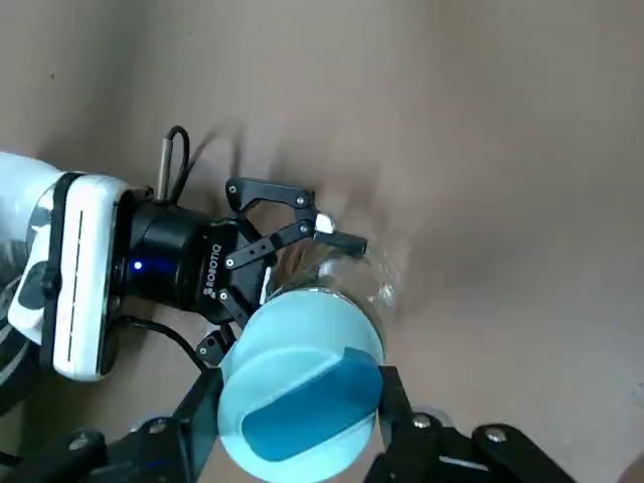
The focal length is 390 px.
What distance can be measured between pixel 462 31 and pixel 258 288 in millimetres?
255

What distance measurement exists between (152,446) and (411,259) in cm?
26.1

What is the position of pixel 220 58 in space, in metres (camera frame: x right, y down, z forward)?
(-0.090, -0.162, 0.339)

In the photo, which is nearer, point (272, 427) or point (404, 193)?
point (272, 427)

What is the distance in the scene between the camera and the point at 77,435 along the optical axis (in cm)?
10.3

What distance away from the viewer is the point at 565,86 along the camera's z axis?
29.6 centimetres

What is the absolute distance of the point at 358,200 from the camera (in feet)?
1.083

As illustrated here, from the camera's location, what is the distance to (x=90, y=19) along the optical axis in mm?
356

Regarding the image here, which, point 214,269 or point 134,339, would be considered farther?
point 134,339

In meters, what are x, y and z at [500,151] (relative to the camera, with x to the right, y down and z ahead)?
(0.141, -0.073, 0.308)

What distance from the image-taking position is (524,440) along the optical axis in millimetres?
95

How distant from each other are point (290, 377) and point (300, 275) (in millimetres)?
122

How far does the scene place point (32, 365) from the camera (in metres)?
0.310

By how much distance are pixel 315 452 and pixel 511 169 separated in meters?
0.264

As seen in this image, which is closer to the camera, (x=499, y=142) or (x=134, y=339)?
(x=499, y=142)

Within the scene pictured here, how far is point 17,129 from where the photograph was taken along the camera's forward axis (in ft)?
1.245

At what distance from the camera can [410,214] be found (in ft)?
1.063

